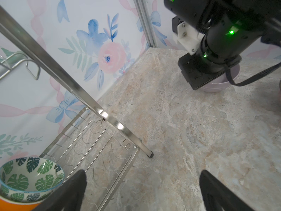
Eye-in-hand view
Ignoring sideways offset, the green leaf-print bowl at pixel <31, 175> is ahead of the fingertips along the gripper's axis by 14 cm.
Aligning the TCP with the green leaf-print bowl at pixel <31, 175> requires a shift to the left.
